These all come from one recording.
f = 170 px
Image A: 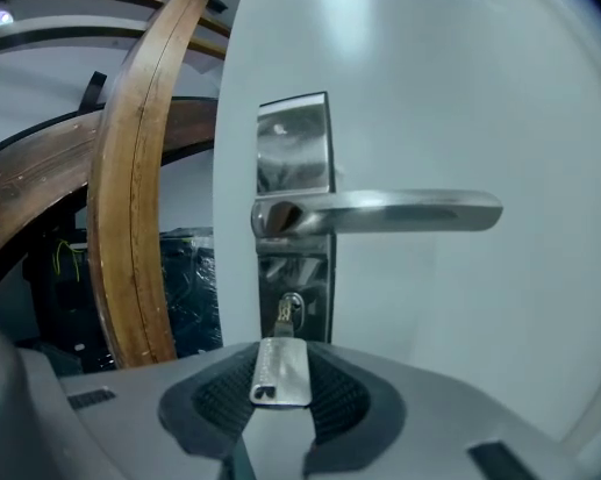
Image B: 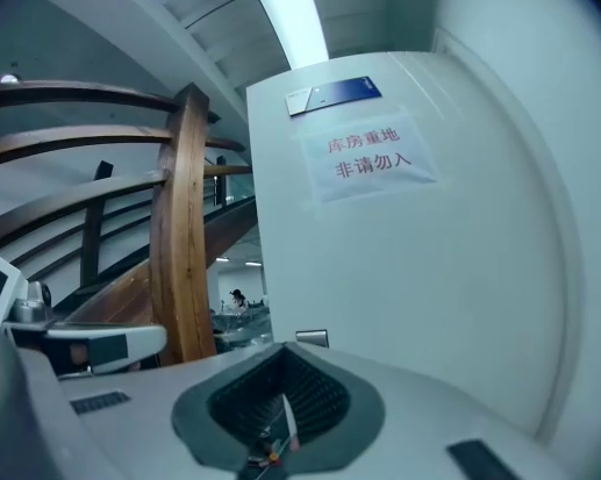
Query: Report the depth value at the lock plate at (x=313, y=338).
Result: 13.6 in
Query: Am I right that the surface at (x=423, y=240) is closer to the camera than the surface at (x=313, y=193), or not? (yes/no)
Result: yes
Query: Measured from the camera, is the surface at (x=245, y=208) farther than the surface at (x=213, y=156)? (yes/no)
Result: no
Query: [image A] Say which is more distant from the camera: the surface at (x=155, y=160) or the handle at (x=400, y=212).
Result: the surface at (x=155, y=160)
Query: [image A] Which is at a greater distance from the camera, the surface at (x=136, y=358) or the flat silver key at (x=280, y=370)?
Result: the surface at (x=136, y=358)
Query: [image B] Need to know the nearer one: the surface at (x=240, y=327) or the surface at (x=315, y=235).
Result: the surface at (x=315, y=235)
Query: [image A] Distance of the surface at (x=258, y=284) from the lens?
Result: 6.2 in
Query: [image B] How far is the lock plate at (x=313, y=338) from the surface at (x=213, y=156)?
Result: 139.8 in
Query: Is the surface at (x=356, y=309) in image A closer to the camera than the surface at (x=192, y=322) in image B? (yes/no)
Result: yes
